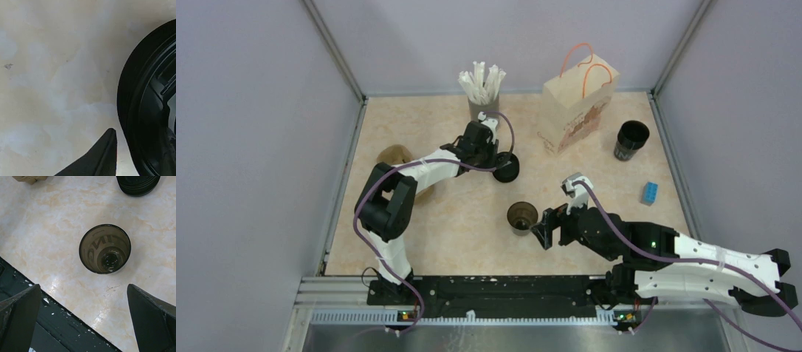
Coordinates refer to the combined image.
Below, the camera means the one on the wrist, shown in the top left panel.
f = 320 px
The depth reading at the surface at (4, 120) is nineteen centimetres.
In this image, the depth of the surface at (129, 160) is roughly twenty centimetres.
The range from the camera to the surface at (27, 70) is nineteen centimetres.
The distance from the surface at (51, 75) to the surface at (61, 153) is five centimetres.
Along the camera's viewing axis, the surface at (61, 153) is nineteen centimetres out.
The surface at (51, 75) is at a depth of nineteen centimetres.
